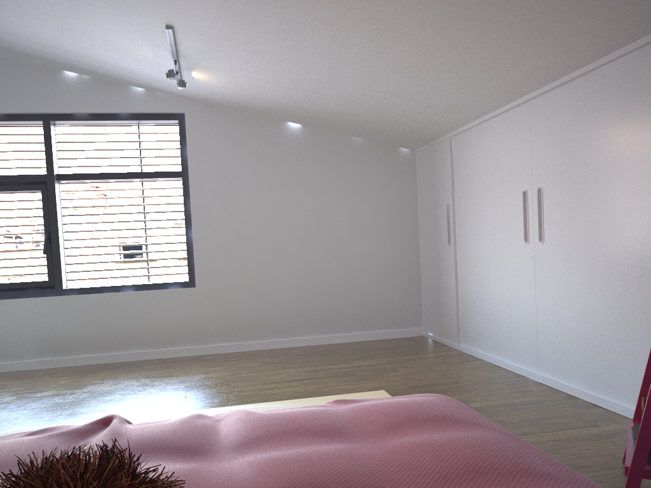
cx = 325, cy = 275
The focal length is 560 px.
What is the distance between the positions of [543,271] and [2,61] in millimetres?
4460

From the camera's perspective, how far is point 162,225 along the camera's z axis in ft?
16.6

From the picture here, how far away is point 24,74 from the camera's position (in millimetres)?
4614

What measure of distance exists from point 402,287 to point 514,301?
1665 mm

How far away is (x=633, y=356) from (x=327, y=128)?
10.6ft

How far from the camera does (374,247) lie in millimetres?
5271

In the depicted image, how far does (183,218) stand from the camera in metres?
5.08

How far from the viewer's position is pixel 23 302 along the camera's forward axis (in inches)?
184

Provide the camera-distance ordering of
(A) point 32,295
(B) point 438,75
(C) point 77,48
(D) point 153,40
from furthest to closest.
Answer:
1. (A) point 32,295
2. (C) point 77,48
3. (D) point 153,40
4. (B) point 438,75

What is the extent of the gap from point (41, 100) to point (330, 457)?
458 centimetres

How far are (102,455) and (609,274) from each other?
292 cm

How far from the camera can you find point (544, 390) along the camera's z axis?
329 centimetres

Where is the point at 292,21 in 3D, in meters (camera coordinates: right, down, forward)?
(-0.17, -1.34, 2.97)

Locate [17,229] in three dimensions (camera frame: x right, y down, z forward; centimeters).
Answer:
(-263, -39, 481)

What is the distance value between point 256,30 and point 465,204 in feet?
6.87

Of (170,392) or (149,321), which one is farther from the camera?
(149,321)

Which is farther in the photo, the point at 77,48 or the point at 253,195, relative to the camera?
the point at 253,195

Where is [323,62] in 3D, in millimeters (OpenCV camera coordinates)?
(-14, -1310, 3472)

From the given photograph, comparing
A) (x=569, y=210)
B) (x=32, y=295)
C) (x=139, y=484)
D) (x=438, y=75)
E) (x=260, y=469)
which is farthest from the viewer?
(x=32, y=295)

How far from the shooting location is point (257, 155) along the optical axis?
502 cm

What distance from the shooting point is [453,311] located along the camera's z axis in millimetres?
4686

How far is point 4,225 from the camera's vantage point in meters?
4.79
